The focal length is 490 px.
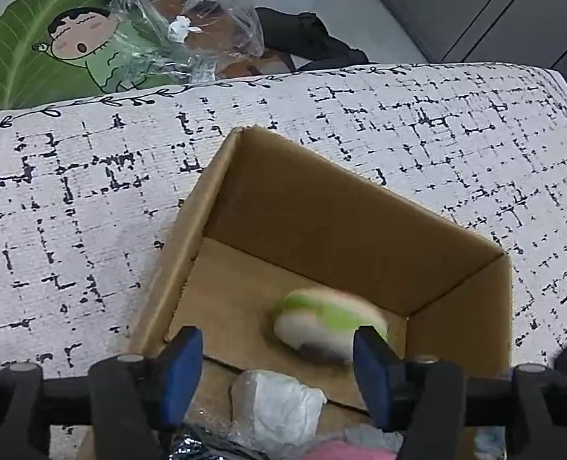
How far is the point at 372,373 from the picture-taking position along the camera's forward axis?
11.8cm

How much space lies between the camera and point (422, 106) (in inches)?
16.15

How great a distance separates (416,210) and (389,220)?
0.050 ft

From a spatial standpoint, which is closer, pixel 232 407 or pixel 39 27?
pixel 232 407

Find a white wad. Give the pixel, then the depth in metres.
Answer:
(278, 403), 0.222 metres

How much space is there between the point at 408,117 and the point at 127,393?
364mm

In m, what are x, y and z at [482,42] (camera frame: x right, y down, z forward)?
(0.550, -0.513, 1.198)

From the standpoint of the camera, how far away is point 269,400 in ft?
0.725

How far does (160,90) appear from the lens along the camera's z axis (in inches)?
12.63

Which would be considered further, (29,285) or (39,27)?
(39,27)

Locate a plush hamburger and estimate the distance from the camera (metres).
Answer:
[328,323], 0.244 metres

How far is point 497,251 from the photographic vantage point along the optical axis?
23.2cm

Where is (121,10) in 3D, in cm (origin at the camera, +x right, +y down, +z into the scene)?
(-32.5, -44.0, 87.1)

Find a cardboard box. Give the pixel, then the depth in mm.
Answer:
(331, 203), 238 mm

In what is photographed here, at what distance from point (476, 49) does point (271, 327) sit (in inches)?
48.58

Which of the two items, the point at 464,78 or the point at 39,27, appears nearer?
the point at 464,78

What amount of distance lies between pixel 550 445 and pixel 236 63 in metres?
1.027

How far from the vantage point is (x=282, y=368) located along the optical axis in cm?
25.6

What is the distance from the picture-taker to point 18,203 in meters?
0.241

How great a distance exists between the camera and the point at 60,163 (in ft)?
0.861
